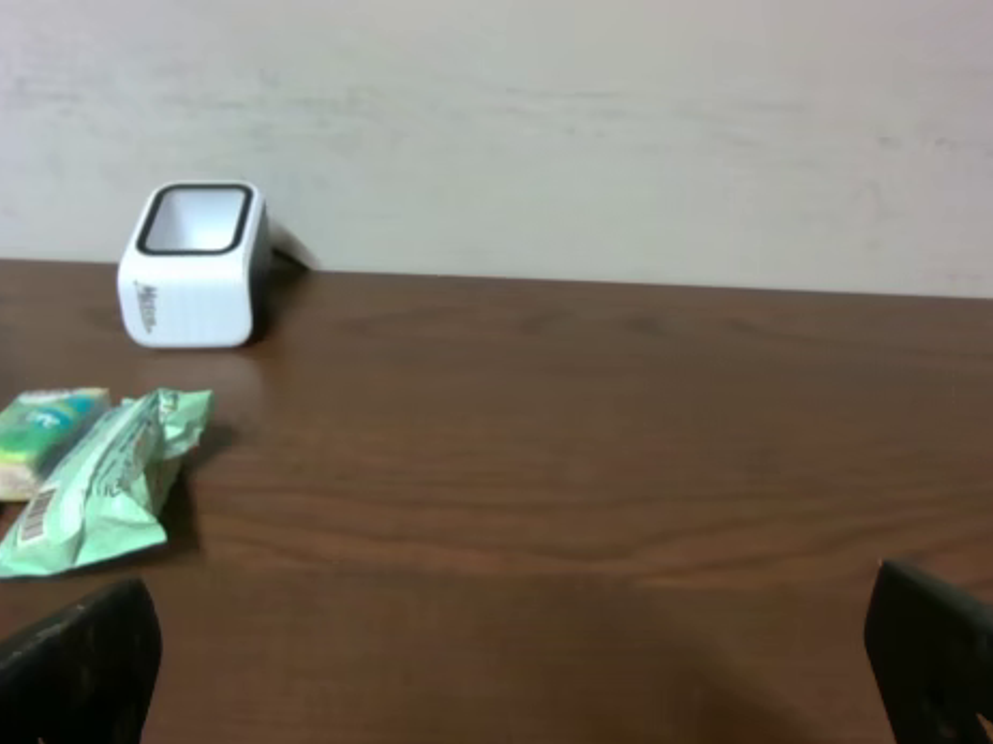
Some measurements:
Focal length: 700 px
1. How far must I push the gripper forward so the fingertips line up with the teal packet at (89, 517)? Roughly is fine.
Roughly 17 cm ahead of the tips.
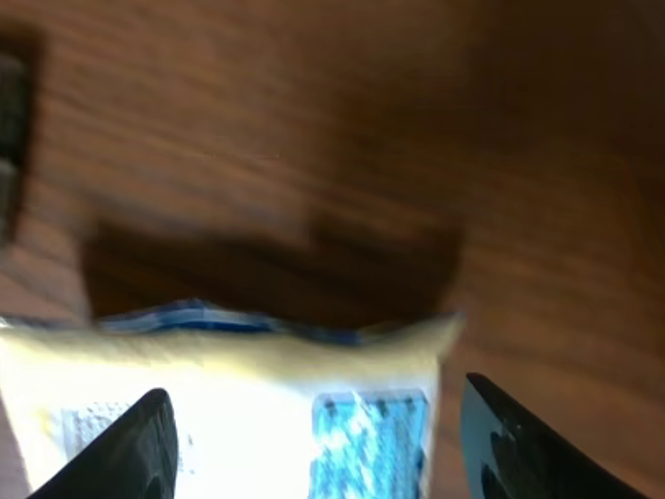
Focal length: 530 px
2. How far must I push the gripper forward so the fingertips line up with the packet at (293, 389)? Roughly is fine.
Roughly 3 cm ahead of the tips.
